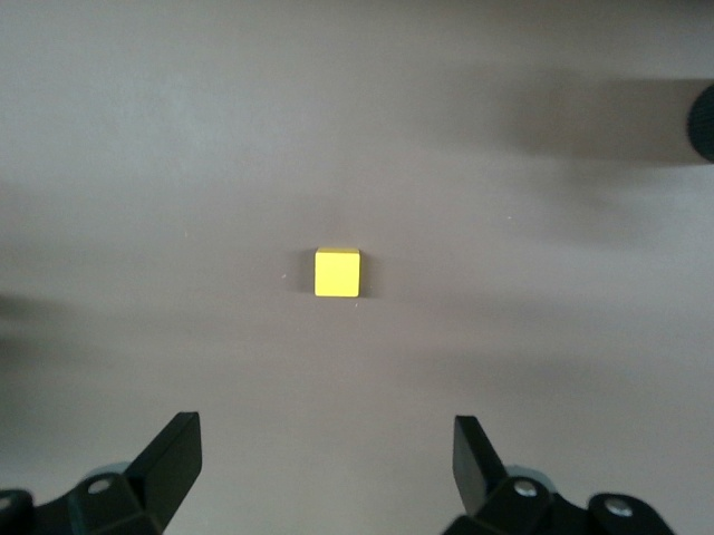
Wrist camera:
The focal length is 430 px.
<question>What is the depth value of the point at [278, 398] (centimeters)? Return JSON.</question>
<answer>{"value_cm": 56.5}</answer>
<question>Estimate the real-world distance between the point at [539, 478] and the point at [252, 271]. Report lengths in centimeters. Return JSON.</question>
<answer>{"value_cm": 47.2}</answer>
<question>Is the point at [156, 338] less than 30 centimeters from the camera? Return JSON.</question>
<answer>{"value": false}</answer>
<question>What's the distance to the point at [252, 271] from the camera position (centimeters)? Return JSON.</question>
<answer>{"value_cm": 53.7}</answer>
